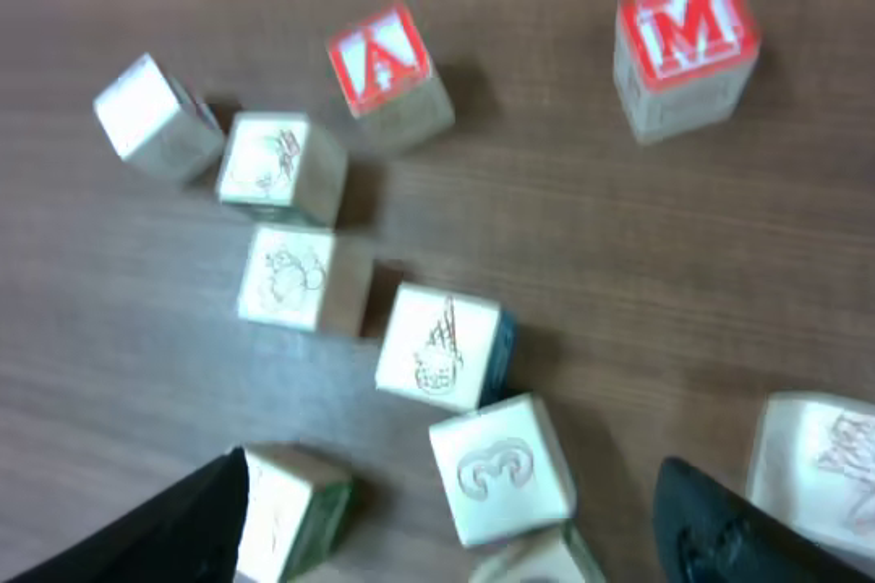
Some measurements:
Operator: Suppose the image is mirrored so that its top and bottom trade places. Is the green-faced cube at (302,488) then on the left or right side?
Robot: Left
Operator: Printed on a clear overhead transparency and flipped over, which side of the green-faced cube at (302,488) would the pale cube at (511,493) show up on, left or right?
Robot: Left
